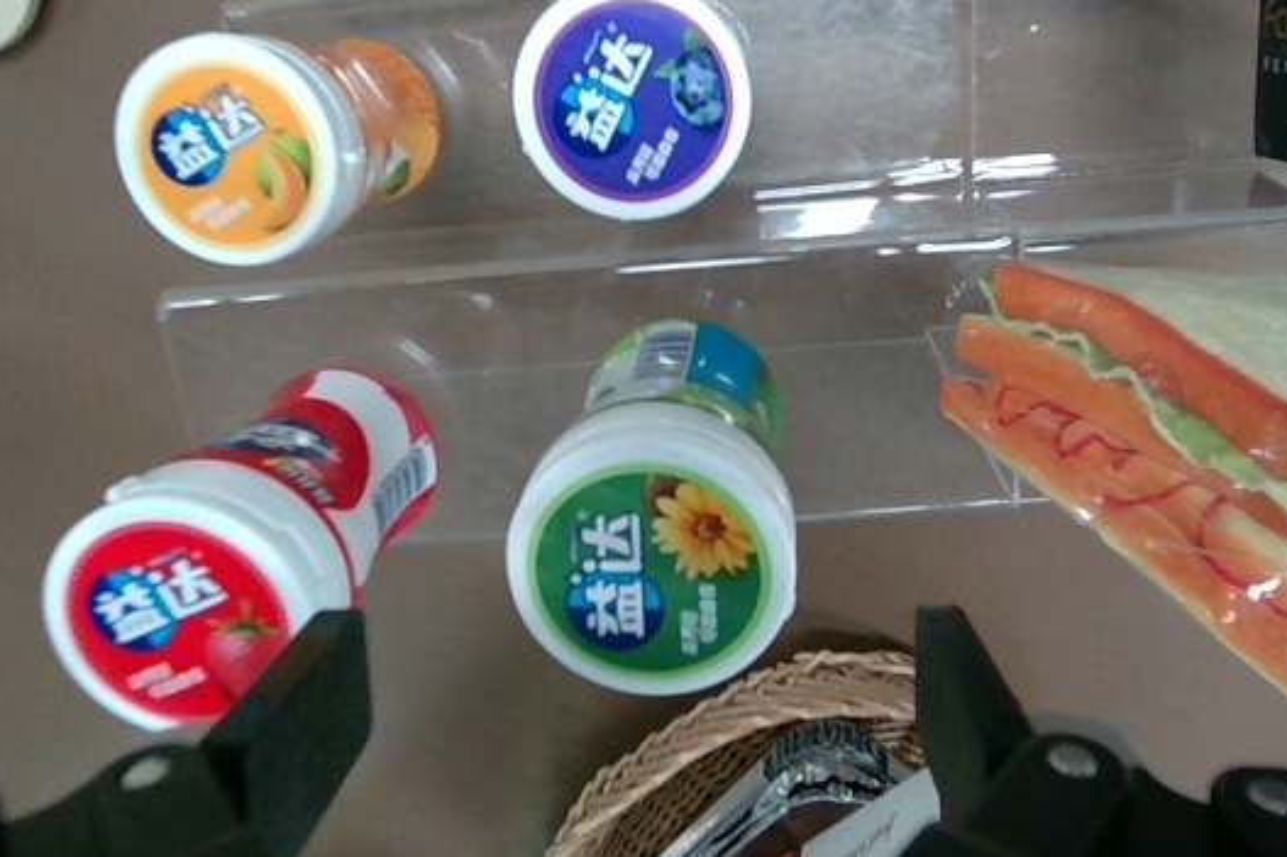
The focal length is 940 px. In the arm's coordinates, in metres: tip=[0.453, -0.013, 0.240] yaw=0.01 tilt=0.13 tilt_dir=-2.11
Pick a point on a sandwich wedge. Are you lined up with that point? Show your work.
Sandwich wedge: at (1222, 443)
Going straight down, the gripper lands at: (665, 550)
Offset right in the picture ≈ 0.103 m
Offset up in the picture ≈ 0.019 m
Picture right, in the arm's axes = (cos(yaw), sin(yaw)) = (cos(0.01), sin(0.01)) = (1.000, 0.010)
Picture up, in the arm's axes = (-sin(yaw), cos(yaw)) = (-0.010, 1.000)
Move = offset right · picture right + offset up · picture up = 0.103 · (1.000, 0.010) + 0.019 · (-0.010, 1.000) = (0.103, 0.020) m
Target = tip + move = (0.453, -0.013) + (0.103, 0.020) = (0.556, 0.007) m
Length of the move = √(0.103² + 0.020²) = 0.105 m
Lined up (within 0.02 m)? 0.105 ≥ 0.02, so no
